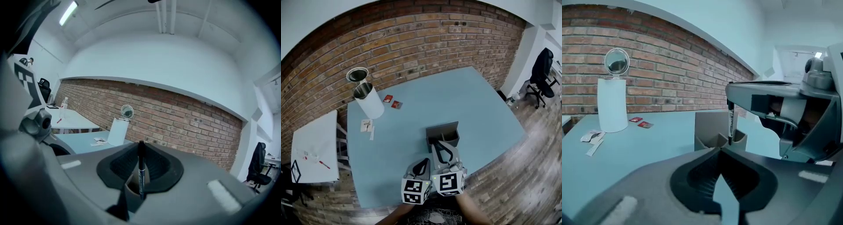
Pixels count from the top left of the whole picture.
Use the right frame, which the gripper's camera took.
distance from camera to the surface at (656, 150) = 276 mm
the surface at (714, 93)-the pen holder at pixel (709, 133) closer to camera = the pen holder at pixel (709, 133)
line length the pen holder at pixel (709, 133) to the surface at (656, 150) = 193 mm
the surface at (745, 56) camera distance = 909 mm
